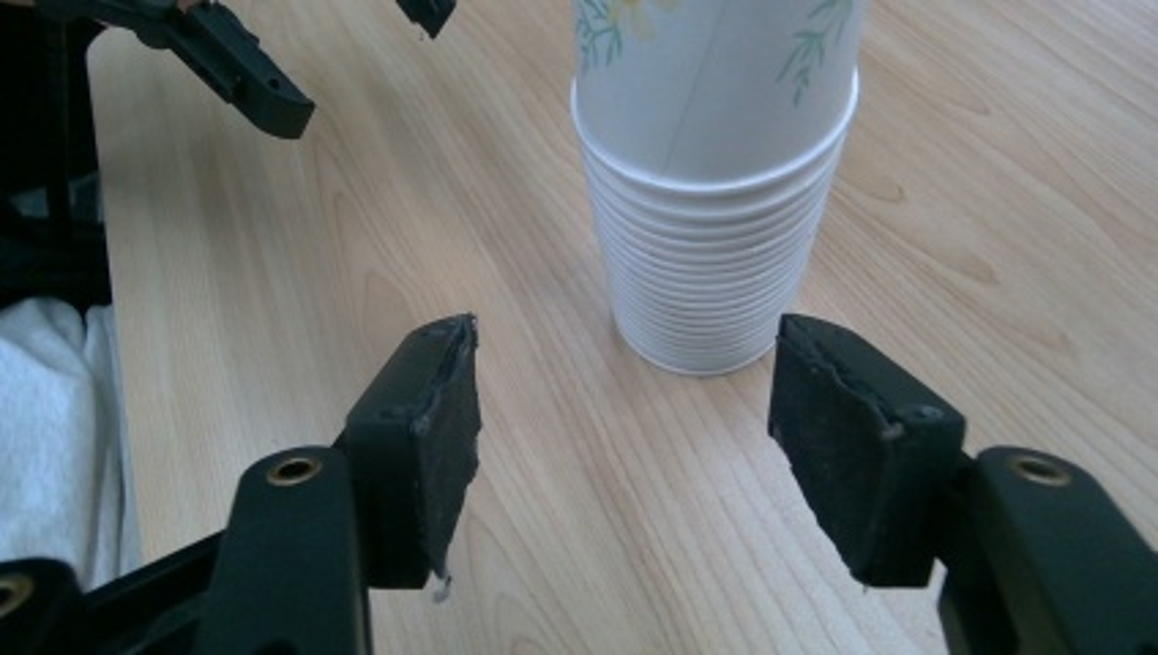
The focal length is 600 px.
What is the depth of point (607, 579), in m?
0.20
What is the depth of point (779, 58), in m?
0.11
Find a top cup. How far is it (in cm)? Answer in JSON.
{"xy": [714, 77], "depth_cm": 11.5}
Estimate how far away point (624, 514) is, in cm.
21.3
